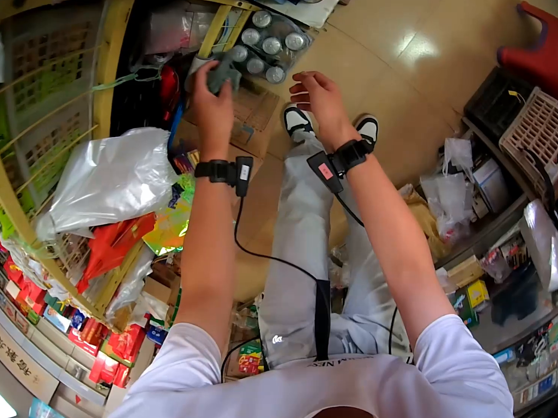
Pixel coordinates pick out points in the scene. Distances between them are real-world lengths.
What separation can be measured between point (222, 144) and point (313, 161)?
146 mm

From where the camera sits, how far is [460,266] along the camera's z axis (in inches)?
23.81

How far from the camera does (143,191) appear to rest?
12.23 inches

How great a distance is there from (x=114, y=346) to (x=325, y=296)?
2.643 meters

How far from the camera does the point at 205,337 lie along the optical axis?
25.3cm

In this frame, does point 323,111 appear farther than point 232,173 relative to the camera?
No

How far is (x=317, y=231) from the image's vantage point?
0.571 metres

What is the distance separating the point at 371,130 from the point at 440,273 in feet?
1.943

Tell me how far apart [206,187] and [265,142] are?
0.884 feet

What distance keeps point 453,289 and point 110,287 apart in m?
1.250

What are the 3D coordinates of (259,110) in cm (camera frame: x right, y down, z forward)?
(-5.4, -28.7, 63.2)

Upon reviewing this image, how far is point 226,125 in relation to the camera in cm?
34.6

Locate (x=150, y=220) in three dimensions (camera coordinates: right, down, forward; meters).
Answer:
(-0.398, 0.040, 0.642)

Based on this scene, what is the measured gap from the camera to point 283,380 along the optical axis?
0.226 meters

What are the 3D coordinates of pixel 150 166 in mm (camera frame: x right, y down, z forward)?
(-201, -65, 318)

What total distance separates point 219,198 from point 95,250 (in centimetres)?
30.5

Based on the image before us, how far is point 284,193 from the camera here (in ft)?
1.988

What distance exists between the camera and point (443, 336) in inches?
7.34

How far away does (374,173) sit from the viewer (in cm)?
30.5
